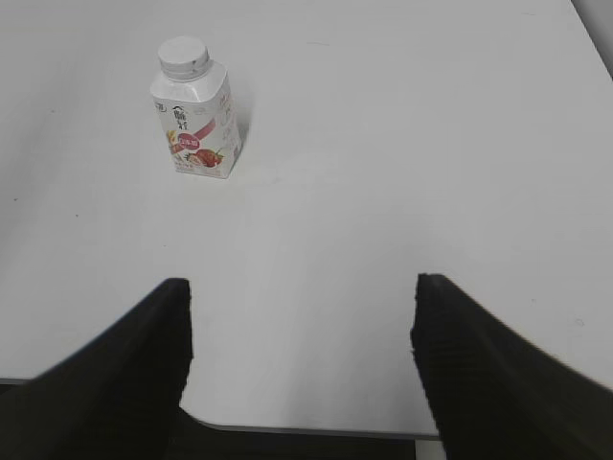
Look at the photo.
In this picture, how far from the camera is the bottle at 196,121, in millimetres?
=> Approx. 396 mm
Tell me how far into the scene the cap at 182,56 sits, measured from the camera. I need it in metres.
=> Approx. 0.367 m
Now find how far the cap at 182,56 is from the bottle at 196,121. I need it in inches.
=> Approx. 2.1 in
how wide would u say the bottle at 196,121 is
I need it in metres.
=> Approx. 0.064 m
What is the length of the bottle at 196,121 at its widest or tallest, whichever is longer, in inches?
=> Approx. 5.2 in
